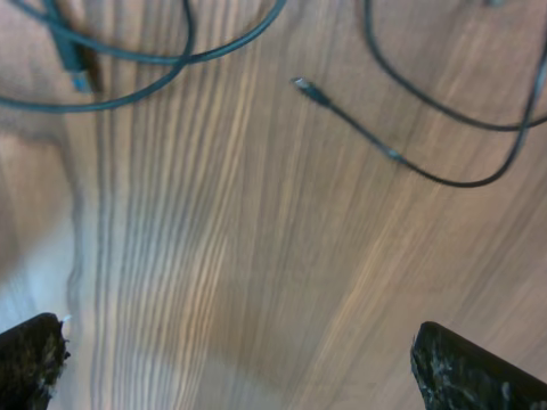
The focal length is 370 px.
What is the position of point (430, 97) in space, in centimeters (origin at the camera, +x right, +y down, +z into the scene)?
(10.1, -7.0, 24.9)

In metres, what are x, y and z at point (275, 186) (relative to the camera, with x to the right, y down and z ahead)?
(0.001, -0.014, 0.268)

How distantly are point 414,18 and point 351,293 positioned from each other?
23.3 cm

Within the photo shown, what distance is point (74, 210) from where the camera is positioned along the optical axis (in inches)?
9.84

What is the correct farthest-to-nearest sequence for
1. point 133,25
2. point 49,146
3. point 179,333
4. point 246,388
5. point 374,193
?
point 246,388, point 179,333, point 374,193, point 49,146, point 133,25

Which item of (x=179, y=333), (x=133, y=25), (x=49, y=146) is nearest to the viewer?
(x=133, y=25)

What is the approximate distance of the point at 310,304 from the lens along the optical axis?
35.2 cm

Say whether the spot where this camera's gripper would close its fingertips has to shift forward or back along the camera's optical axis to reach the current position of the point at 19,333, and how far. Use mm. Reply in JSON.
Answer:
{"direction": "back", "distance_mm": 21}

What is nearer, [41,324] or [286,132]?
[41,324]

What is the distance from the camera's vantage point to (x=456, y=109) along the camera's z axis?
25.9cm

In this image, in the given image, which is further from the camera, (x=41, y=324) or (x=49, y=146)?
(x=49, y=146)

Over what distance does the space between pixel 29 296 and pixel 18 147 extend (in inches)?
5.52

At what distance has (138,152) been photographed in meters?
0.233

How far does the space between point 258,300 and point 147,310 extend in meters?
0.099

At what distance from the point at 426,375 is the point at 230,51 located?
0.184 metres

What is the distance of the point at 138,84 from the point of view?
0.210 m

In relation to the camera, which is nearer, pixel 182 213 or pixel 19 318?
pixel 182 213

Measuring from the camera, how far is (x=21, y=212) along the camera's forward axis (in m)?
0.243

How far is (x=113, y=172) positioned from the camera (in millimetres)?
239

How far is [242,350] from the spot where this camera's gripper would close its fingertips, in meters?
0.307

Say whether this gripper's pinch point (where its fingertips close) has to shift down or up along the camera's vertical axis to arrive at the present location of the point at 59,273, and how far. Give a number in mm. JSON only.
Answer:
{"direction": "down", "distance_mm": 21}

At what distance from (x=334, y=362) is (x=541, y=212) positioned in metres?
0.250

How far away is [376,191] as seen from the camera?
0.288m

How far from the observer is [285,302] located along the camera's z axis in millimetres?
344

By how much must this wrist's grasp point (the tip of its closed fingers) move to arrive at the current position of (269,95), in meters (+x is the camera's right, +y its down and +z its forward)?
(0.006, -0.102, 0.133)

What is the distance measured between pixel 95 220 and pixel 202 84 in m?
0.126

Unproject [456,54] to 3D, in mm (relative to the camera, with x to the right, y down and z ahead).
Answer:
(112, -93, 236)
